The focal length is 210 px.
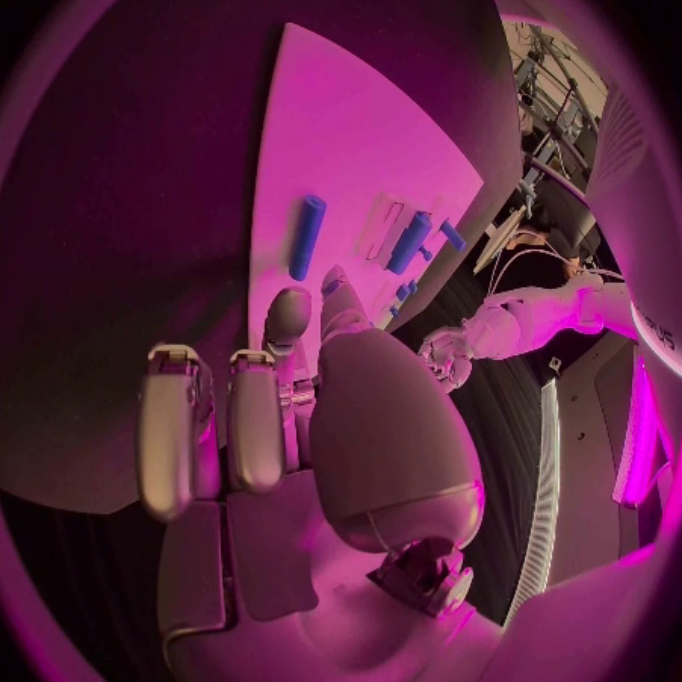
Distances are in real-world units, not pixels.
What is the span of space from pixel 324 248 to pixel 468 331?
1.350 feet

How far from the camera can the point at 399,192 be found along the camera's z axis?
0.169 m

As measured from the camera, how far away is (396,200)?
157 mm

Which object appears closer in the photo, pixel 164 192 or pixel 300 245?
pixel 164 192

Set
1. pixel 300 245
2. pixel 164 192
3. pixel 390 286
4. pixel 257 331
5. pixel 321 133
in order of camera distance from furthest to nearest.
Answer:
1. pixel 390 286
2. pixel 257 331
3. pixel 300 245
4. pixel 321 133
5. pixel 164 192

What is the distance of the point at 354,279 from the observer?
0.763 feet

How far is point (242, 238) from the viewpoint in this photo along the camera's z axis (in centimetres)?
10.9

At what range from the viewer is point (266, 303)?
0.523 ft

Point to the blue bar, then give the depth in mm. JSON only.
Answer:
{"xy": [306, 236], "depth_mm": 121}

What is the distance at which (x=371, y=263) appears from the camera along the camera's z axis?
0.759 feet

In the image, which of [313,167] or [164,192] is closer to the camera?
[164,192]

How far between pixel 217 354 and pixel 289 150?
143 mm

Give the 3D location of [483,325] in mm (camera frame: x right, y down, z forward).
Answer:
(316, -29, 391)

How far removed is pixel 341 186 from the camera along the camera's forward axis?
0.126 meters

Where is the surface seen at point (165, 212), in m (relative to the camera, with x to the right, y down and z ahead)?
(-0.081, -0.049, 0.066)

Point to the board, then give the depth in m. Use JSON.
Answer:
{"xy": [360, 170], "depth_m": 0.125}

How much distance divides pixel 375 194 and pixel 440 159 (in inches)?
3.66

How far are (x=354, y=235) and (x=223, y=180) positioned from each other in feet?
0.392

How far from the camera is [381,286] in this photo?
12.01 inches
